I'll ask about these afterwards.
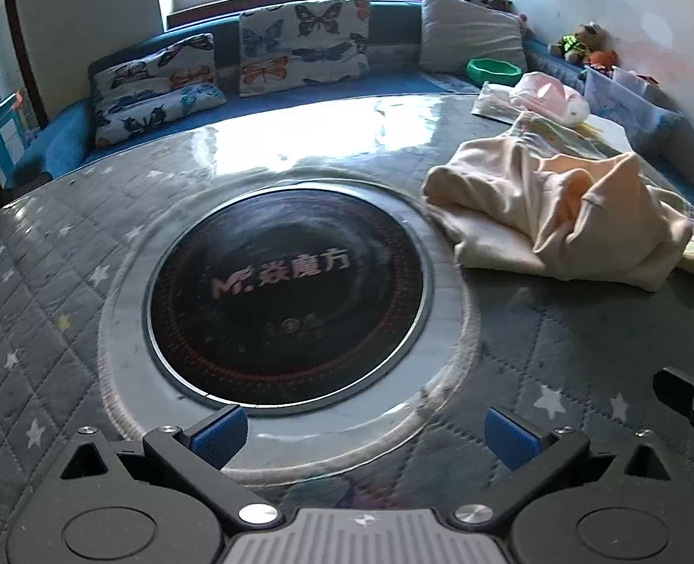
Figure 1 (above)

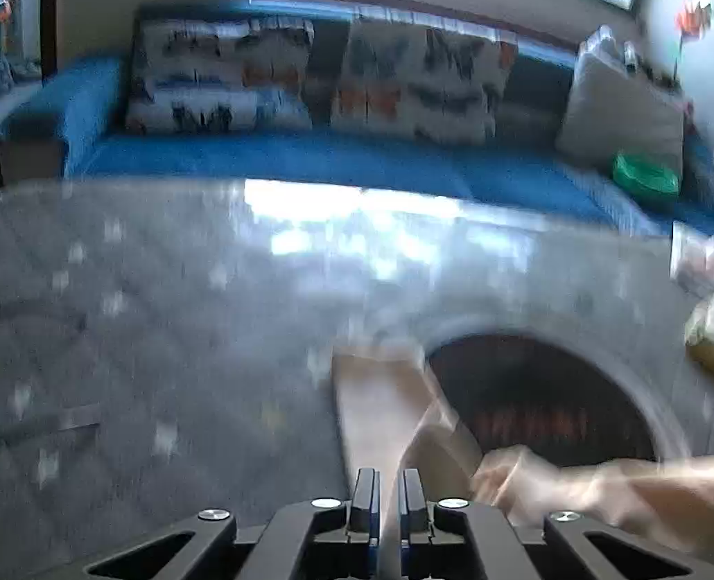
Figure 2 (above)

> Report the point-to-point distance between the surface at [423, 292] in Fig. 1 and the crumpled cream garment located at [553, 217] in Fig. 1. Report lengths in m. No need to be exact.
0.12
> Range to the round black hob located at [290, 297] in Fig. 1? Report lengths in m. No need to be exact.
0.27
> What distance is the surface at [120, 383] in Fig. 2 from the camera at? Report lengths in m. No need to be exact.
0.35
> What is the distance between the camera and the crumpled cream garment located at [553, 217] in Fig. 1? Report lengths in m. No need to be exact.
0.25
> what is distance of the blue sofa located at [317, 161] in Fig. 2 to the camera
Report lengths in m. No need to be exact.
1.43
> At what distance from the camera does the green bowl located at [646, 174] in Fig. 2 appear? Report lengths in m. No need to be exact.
1.67
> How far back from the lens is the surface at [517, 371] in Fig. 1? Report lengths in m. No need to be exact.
0.22
